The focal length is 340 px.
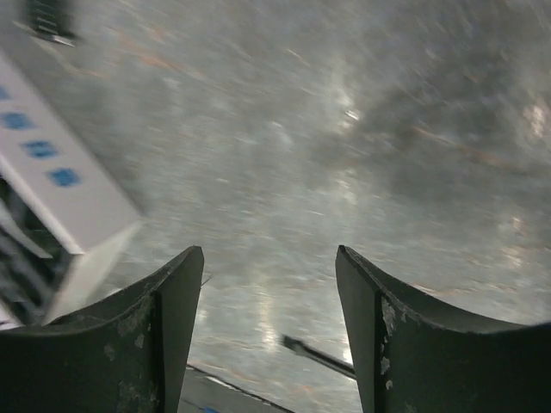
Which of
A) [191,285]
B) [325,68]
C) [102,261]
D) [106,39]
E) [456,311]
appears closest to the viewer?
[456,311]

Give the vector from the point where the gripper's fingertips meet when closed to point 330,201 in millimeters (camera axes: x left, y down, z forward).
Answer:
(-34, -24, 42)

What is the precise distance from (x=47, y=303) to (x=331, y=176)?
30.4cm

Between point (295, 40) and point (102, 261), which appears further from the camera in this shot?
point (102, 261)

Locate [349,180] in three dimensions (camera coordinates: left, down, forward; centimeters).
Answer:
(-4.1, -1.4, 18.0)

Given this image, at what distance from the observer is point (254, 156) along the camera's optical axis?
20.4cm

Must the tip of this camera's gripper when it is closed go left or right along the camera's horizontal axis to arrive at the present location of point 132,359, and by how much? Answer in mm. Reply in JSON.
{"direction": "left", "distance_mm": 29}

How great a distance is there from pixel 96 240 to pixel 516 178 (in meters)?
0.26

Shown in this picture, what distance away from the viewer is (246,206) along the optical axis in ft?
0.73

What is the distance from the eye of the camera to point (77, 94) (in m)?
0.26

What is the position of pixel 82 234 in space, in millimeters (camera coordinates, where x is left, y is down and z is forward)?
(139, 20, 242)

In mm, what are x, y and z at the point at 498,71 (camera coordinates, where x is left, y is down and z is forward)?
(-88, -53, 130)

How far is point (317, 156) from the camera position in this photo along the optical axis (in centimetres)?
18.3

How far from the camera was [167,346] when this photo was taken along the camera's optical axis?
0.10 m

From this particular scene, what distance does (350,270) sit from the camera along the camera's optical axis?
121mm

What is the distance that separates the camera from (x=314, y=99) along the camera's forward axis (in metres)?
0.17

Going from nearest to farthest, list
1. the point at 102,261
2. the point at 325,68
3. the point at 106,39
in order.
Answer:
the point at 325,68
the point at 106,39
the point at 102,261

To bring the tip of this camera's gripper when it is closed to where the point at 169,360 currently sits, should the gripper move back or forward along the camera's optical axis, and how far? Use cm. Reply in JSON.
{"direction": "back", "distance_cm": 5.0}

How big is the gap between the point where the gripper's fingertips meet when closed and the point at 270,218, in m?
0.07

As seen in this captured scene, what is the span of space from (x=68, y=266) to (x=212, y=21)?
209 mm

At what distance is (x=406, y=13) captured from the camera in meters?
0.14

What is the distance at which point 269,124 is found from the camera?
0.19m

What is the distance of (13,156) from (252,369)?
25.8 centimetres

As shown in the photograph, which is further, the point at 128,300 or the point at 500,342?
the point at 128,300

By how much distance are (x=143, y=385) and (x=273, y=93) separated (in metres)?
0.15

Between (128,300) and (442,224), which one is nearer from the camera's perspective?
(128,300)

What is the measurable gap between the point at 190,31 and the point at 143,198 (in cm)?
13.9
